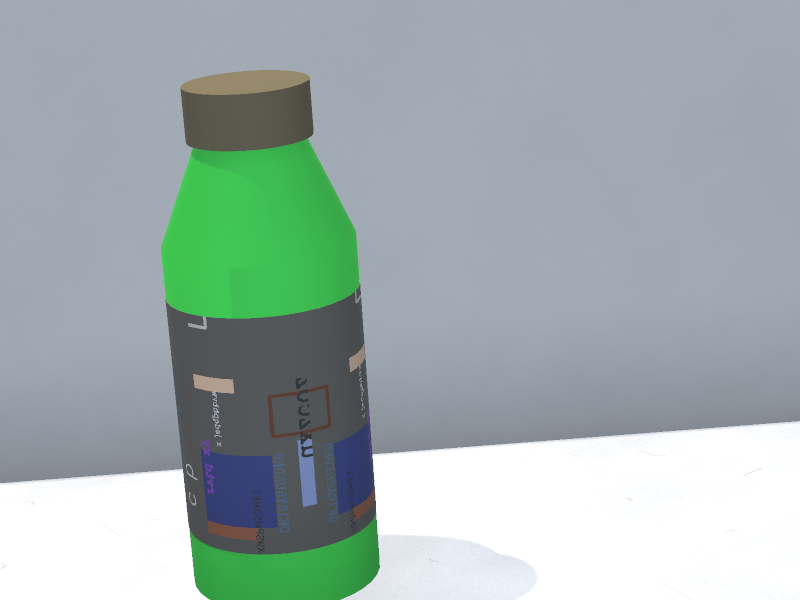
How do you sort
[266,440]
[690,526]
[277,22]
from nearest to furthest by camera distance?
[266,440] → [690,526] → [277,22]

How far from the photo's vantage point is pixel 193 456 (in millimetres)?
460

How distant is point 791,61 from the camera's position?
0.541 metres

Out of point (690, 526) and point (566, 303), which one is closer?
point (690, 526)

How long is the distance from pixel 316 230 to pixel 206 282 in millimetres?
28

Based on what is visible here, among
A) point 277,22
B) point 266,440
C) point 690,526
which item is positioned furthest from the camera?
point 277,22

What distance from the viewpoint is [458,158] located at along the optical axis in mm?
544

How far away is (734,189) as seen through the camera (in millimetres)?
551

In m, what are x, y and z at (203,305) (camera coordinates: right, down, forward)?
(-0.045, 0.001, 0.443)

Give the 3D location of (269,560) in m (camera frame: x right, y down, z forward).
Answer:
(-0.031, 0.062, 0.458)

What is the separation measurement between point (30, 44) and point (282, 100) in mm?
121

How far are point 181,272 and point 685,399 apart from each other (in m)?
0.186

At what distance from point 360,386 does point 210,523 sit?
0.049 meters

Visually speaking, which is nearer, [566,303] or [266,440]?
[266,440]

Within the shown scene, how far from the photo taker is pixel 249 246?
43.8 centimetres

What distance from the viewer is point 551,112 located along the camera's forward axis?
0.542m

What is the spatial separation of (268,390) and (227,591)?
0.177 ft

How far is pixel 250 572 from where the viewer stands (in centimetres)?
46.0

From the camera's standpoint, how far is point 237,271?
17.23 inches

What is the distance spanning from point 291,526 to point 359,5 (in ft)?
0.507

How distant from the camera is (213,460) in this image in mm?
455

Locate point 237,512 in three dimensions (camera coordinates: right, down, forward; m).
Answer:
(-0.038, 0.050, 0.456)
